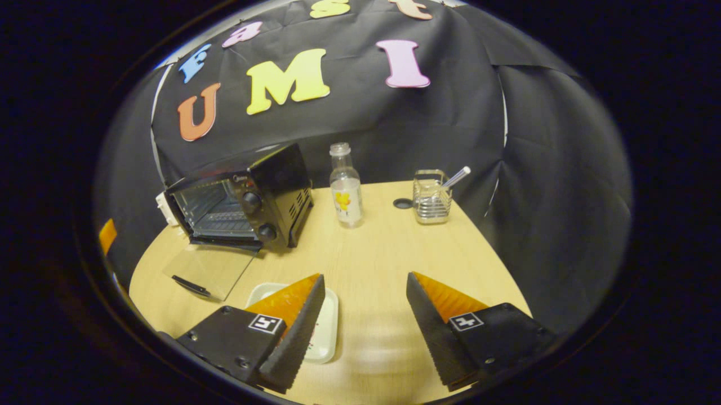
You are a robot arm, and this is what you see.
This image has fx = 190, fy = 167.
The vector from pixel (x=228, y=239) to the white tray at (x=326, y=318) has a length of thirty-one centimetres.
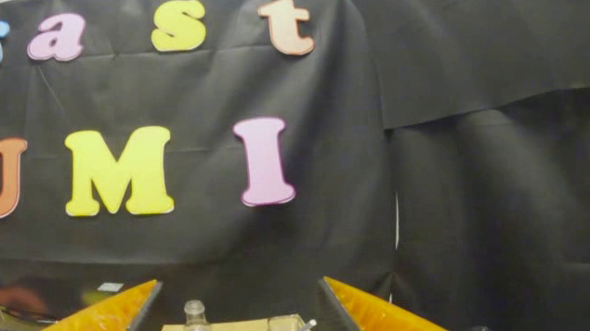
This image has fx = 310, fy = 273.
The vector from pixel (x=386, y=46) to pixel (x=390, y=241) has a length of eighty-two centimetres.
